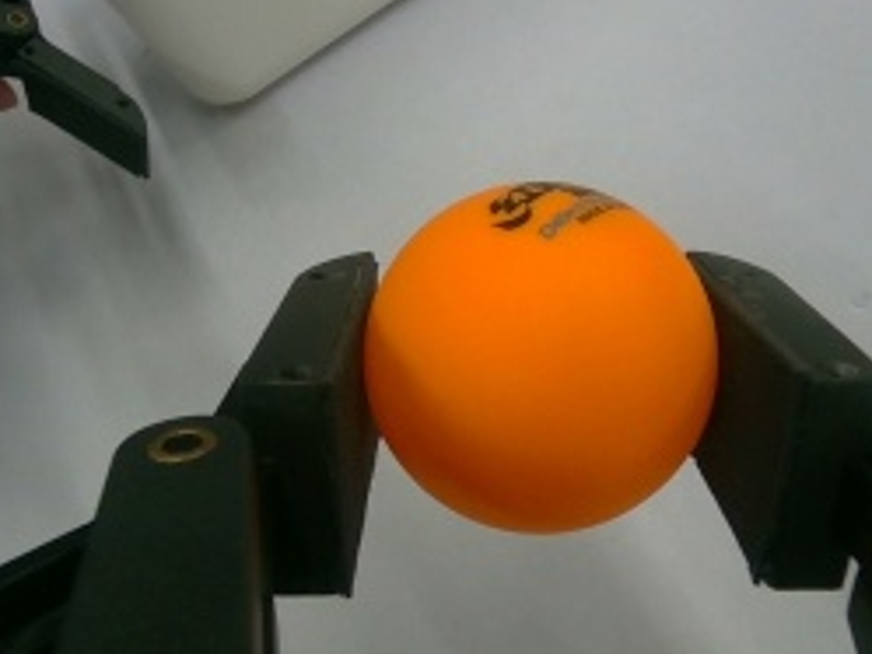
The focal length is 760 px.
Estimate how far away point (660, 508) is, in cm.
17.2
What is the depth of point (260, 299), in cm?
23.2
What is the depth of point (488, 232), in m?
0.088
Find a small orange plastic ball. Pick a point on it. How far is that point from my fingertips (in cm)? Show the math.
Where the fingertips would meet: pixel (535, 376), depth: about 11.2 cm
Small orange plastic ball: pixel (541, 361), depth: about 8.0 cm
Forward = object depth - fingertip depth = 8.0 - 11.2 = -3.2 cm
Right of the fingertips: about -0.2 cm
Down from the fingertips: about -0.3 cm
Distance = sqrt(forward^2 + right^2 + down^2) = sqrt((-3.2)^2 + (-0.2)^2 + (-0.3)^2) = 3.2 cm
